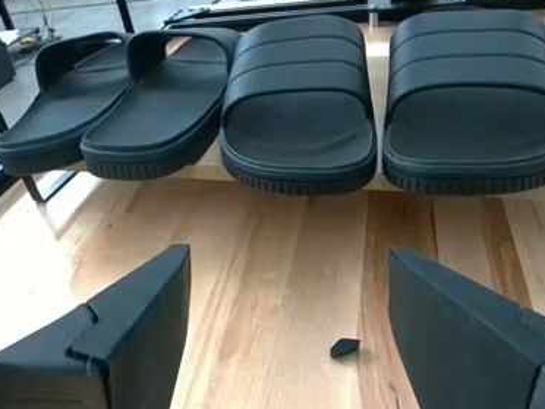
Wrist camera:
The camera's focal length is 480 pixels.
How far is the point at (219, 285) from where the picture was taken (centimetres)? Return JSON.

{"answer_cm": 29.6}

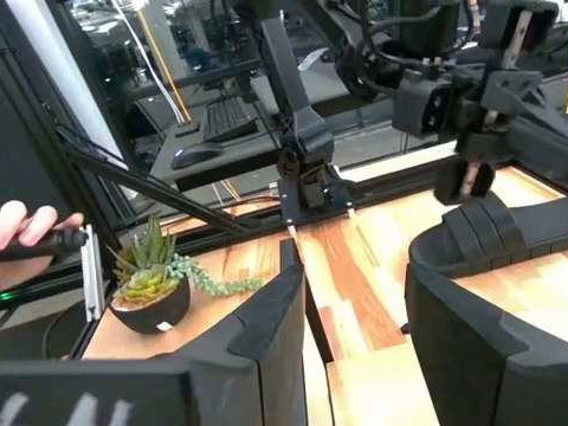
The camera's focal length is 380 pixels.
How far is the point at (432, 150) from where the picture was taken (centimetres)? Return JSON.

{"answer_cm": 81.1}

